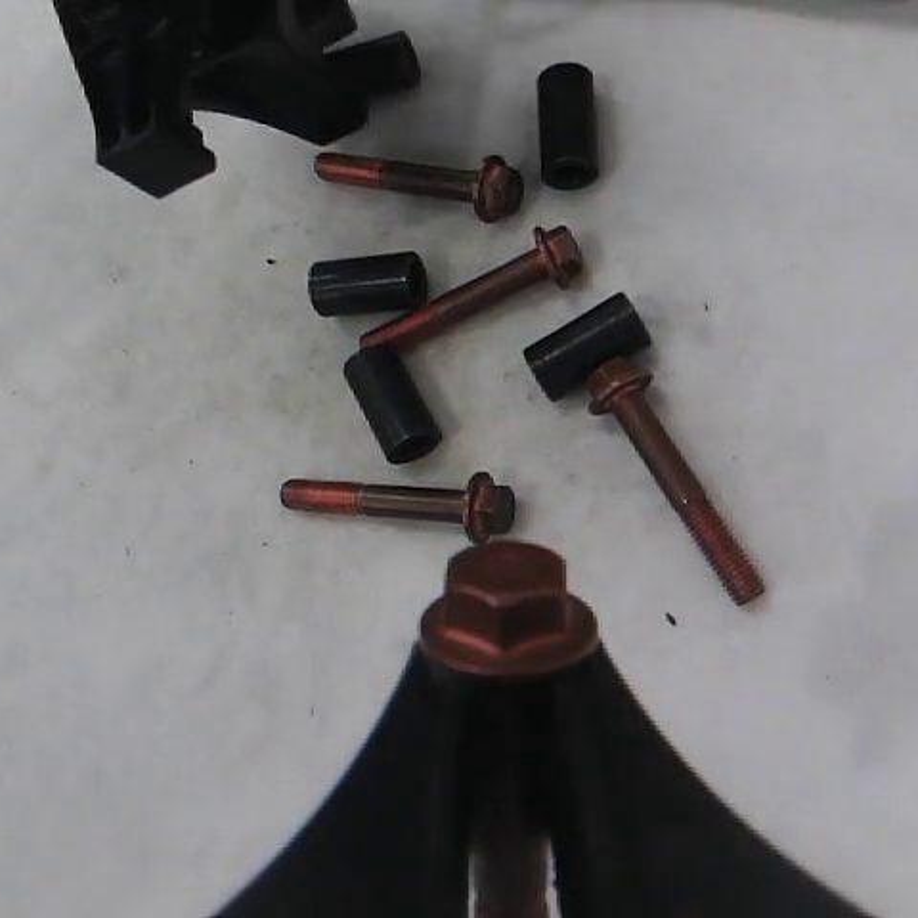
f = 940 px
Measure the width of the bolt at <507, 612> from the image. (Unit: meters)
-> 0.018m.
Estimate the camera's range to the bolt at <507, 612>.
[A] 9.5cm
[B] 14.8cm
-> [A] 9.5cm
